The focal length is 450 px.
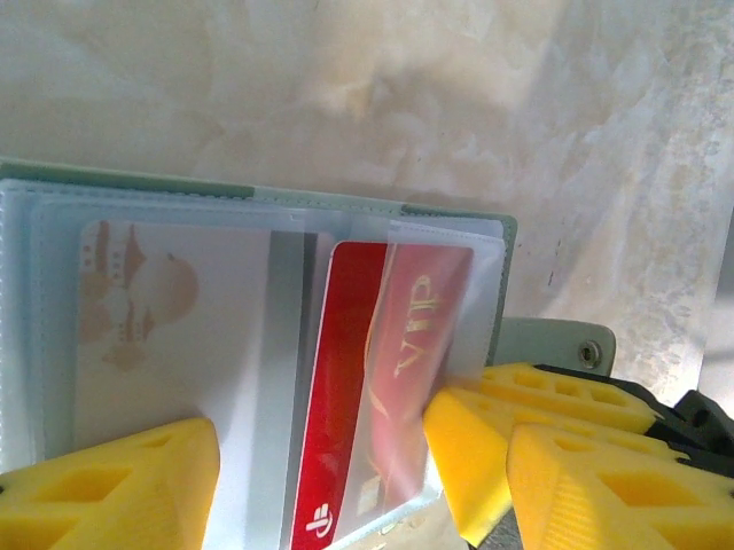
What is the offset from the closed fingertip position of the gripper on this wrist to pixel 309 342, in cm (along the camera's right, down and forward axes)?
(-1.2, -2.0, 1.0)

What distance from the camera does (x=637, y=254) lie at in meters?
0.26

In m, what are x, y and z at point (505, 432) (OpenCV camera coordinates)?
(0.037, 0.040, 0.115)

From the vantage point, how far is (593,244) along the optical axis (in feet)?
0.73

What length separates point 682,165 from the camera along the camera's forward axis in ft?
0.94

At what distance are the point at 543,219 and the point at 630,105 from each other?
0.294 feet

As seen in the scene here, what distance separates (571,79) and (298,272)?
0.487 ft

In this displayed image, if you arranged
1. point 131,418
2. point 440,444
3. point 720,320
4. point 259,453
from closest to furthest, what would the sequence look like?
point 131,418
point 259,453
point 440,444
point 720,320

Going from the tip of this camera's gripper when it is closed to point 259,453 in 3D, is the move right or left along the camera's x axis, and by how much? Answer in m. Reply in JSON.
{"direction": "left", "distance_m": 0.023}

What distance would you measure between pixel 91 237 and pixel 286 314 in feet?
0.13

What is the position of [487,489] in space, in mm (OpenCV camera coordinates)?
(33, 53, 113)

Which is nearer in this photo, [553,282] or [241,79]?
[241,79]

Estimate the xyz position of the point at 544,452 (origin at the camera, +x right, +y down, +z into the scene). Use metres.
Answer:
(0.032, 0.030, 0.077)

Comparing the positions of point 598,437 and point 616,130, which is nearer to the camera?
point 598,437

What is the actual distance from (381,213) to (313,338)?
0.04 meters

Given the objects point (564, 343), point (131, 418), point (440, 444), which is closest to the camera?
point (131, 418)

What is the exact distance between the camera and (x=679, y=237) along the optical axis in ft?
1.02

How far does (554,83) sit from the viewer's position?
171mm

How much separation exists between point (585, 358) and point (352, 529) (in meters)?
0.11

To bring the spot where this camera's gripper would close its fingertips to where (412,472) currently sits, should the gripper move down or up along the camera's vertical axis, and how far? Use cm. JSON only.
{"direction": "down", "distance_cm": 2.7}

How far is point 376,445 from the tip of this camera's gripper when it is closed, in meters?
0.03

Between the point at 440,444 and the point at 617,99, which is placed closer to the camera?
the point at 440,444

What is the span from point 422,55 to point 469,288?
0.07 m

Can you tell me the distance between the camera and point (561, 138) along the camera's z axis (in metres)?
0.18

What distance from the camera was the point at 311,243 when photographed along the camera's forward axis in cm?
10.0

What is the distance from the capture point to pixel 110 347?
0.254ft

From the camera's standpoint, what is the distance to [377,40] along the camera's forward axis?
114 mm
